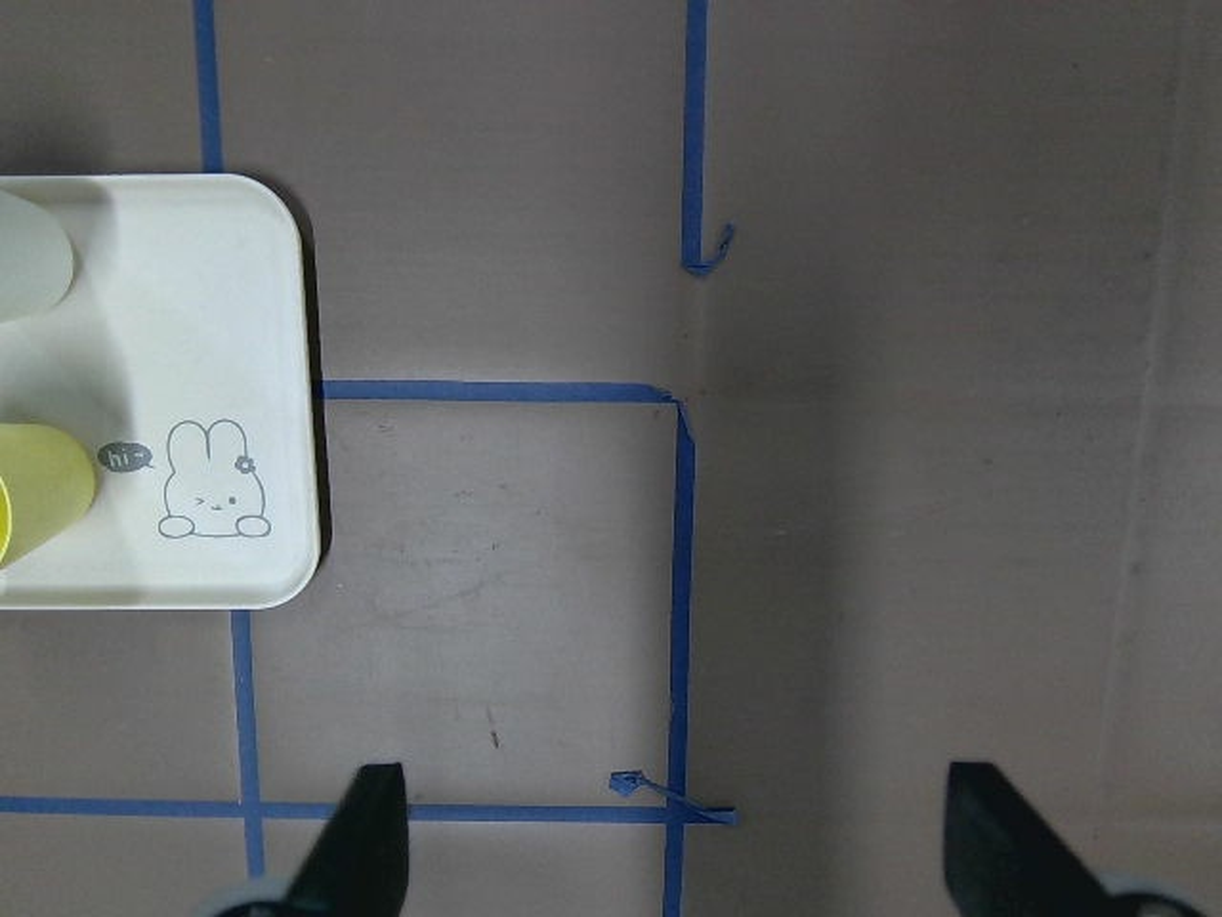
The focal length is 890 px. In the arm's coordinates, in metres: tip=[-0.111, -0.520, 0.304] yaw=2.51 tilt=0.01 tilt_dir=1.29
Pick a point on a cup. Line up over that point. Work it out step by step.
Cup: at (48, 482)
Spot straight below the gripper: (641, 498)
Offset right in the image ≈ -0.282 m
Offset up in the image ≈ 0.020 m
Image right, in the arm's axes = (cos(yaw), sin(yaw)) = (cos(2.51), sin(2.51)) = (-0.807, 0.590)
Image up, in the arm's axes = (-sin(yaw), cos(yaw)) = (-0.590, -0.807)
Move = offset right × image right + offset up × image up = -0.282 × (-0.807, 0.590) + 0.020 × (-0.590, -0.807) = (0.216, -0.183) m
Goal = tip + move = (-0.111, -0.520) + (0.216, -0.183) = (0.105, -0.703) m
Distance to move = √(0.216² + (-0.183)²) = 0.283 m
Lined up before the move (within 0.02 m)? 0.283 ≥ 0.02, so no
